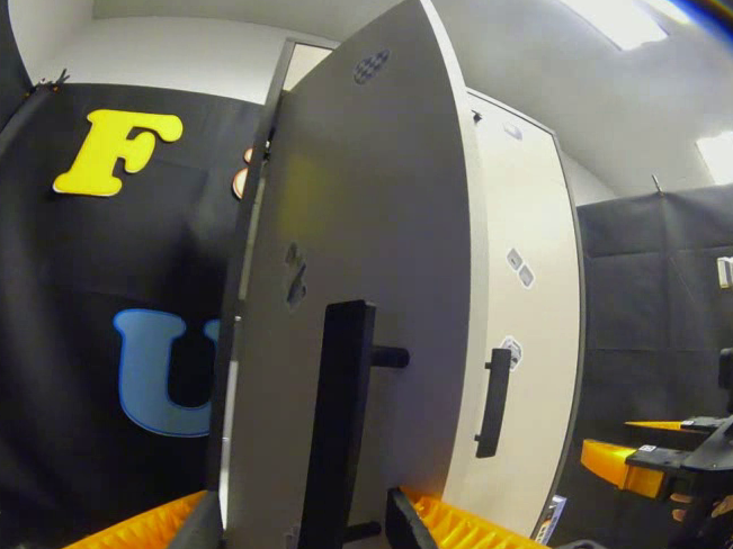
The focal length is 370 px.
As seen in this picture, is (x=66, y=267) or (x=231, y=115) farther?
(x=231, y=115)

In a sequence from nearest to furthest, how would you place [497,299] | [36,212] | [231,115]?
[497,299]
[36,212]
[231,115]

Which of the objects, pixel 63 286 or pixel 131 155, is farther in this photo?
pixel 131 155

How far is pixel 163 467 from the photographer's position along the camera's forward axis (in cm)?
61.8

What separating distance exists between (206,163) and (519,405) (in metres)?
0.924

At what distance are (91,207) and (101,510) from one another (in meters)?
0.836

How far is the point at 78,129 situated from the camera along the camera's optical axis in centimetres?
66.1

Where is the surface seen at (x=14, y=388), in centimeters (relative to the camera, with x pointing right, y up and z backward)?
(-74.0, -24.3, -44.9)

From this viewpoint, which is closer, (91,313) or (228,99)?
(91,313)

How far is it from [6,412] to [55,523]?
340mm

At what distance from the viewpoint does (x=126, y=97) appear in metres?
0.768

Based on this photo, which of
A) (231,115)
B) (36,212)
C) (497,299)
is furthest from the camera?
(231,115)

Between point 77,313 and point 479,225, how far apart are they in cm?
80.3

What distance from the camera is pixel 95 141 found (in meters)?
0.687

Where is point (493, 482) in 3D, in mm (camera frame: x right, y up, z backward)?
(187, -302, -389)

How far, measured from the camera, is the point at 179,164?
2.657 ft

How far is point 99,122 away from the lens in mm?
704

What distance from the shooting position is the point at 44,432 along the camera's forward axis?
1.534 feet

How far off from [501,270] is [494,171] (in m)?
0.182

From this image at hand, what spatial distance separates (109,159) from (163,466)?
0.882 meters

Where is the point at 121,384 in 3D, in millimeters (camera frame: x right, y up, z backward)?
(-533, -259, -618)

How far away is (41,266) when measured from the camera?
1.822 ft

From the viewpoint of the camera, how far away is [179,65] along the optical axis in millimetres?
909
